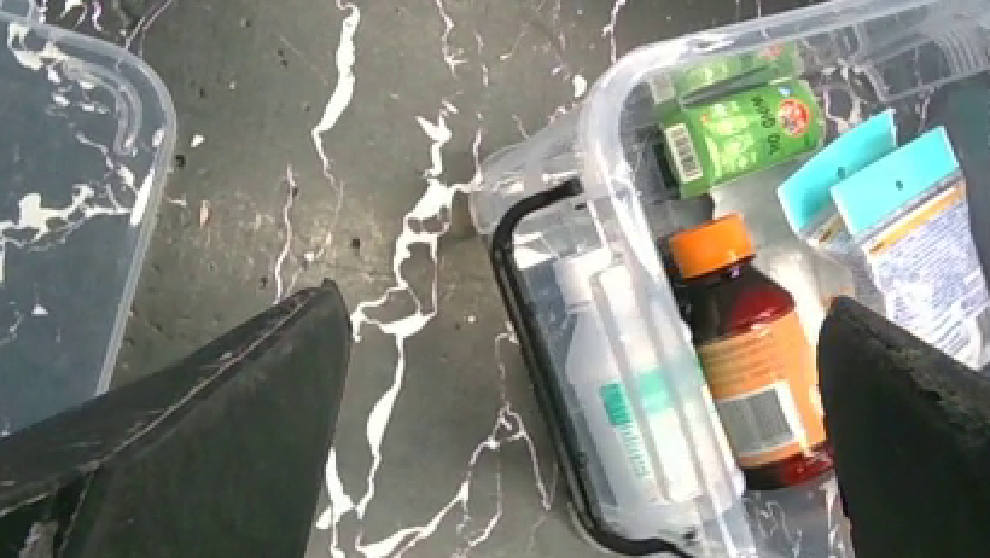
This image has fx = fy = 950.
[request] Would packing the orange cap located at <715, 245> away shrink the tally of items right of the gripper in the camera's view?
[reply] yes
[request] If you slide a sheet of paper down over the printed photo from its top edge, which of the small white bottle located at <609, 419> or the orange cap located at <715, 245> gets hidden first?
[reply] the orange cap
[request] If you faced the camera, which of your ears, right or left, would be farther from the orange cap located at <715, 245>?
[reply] right
